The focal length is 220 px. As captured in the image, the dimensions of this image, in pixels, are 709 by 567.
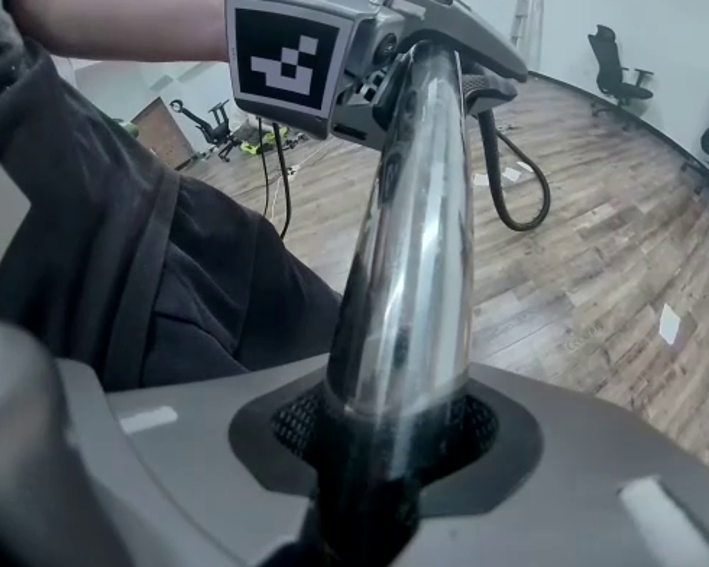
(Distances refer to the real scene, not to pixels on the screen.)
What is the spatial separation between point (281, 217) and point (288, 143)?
4.062 feet

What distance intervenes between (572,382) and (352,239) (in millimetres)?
1160

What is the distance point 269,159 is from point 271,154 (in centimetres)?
12.8

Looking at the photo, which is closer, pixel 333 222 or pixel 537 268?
pixel 537 268

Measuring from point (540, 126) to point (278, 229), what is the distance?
7.540ft

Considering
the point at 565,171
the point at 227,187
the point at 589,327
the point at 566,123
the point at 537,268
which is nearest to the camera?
the point at 589,327

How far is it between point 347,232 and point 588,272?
47.90 inches

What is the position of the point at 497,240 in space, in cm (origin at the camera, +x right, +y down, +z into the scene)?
(66.1, -18.8, 88.8)

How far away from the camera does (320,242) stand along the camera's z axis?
4.050 ft

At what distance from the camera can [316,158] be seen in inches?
70.41

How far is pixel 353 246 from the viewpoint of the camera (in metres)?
1.14

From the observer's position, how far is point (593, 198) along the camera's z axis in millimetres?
774

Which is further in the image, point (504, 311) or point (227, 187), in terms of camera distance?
point (227, 187)

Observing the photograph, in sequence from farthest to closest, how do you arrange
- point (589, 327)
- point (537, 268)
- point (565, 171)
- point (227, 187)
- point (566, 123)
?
point (227, 187) → point (566, 123) → point (565, 171) → point (537, 268) → point (589, 327)

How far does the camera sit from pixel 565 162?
0.95 metres

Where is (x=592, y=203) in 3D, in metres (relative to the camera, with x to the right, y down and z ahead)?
(1.331, -0.415, 0.769)

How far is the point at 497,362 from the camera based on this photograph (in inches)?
26.55

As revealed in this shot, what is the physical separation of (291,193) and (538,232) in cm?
164.1

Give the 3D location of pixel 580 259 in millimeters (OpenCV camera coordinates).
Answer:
(1013, -75, 693)

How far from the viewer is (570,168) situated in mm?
917

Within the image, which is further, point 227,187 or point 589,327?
point 227,187

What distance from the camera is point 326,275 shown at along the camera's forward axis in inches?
43.54

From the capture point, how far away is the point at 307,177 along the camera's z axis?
165.7 centimetres
